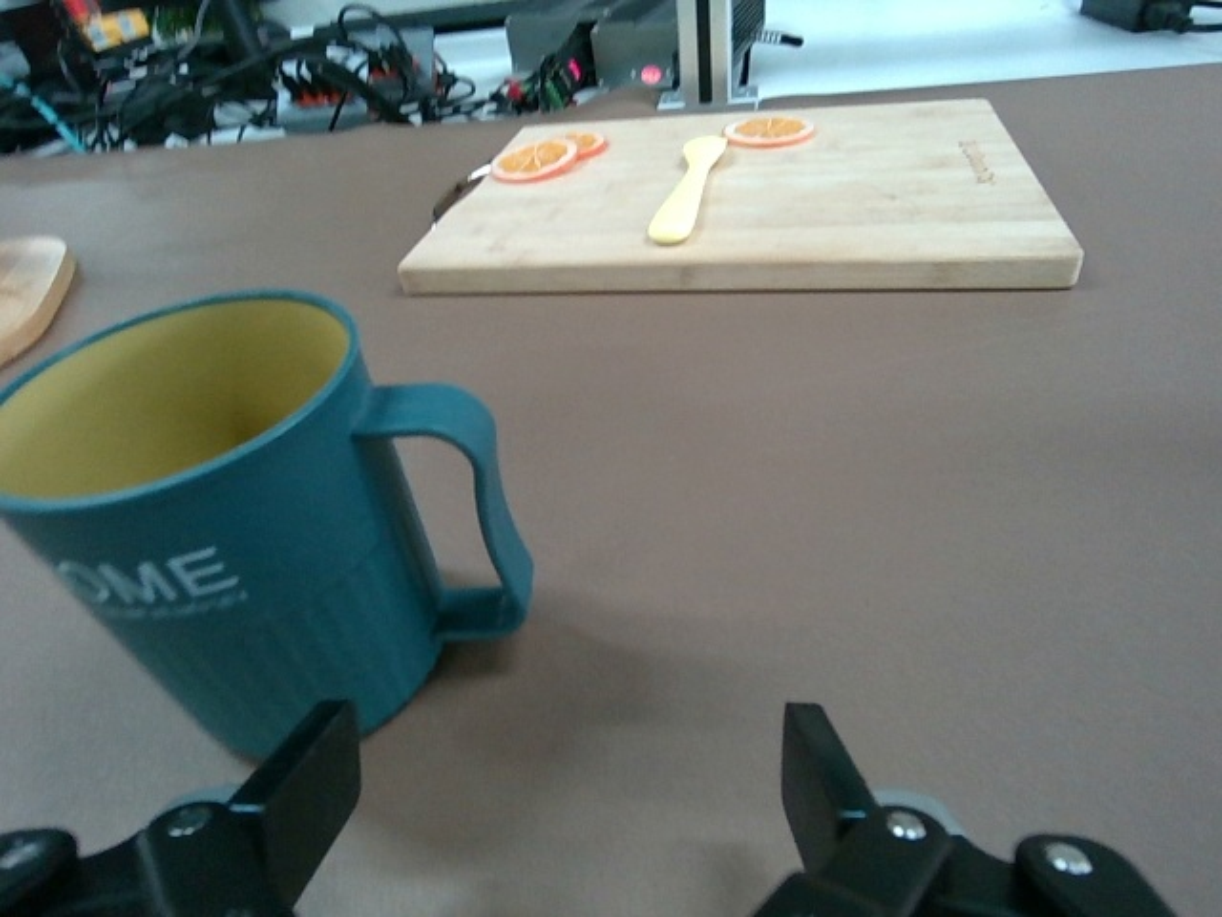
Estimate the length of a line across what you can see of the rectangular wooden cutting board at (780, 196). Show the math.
Actual size ≈ 32.3 cm
Opposite edges: (462, 201), (1046, 193)
Apparent size = √((1046 - 462)² + (201 - 193)²) = 584 px
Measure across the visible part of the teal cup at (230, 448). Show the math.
Actual size ≈ 12.0 cm
Opposite edges: (114, 326), (433, 663)
Apparent size = √((433 - 114)² + (663 - 326)²) = 464 px
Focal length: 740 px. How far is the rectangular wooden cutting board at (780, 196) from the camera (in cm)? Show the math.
Depth = focal length · actual size / apparent size = 740 · 32.3 / 584 = 40.9 cm
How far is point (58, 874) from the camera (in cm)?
9.7
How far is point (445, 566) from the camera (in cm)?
24.3
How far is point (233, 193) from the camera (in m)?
0.575
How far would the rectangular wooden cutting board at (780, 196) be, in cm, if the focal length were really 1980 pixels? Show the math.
Depth = focal length · actual size / apparent size = 1980 · 32.3 / 584 = 109.5 cm
